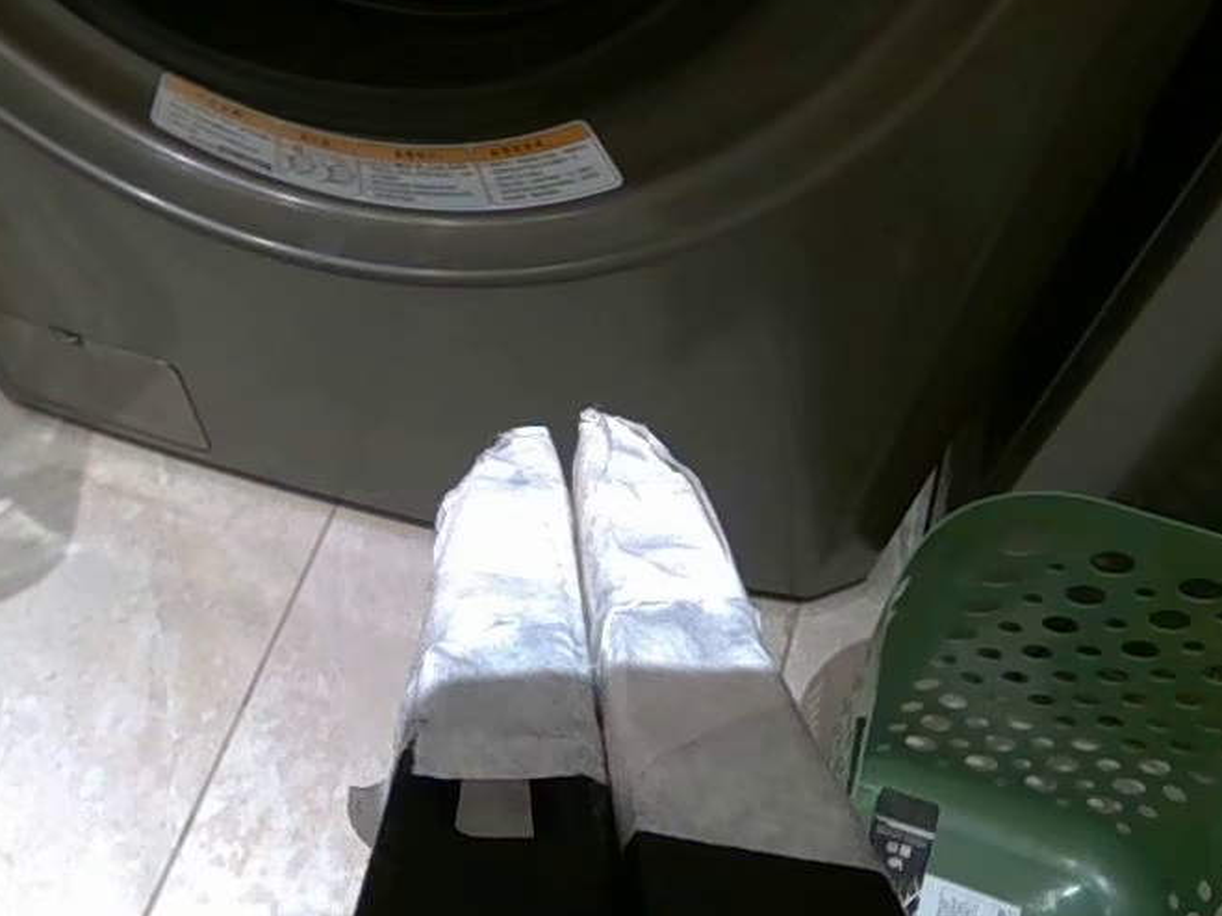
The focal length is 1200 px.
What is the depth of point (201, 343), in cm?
72.5
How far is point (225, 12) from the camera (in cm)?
58.0
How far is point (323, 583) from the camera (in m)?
0.844
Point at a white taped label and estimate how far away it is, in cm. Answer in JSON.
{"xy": [542, 167], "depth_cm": 56.3}
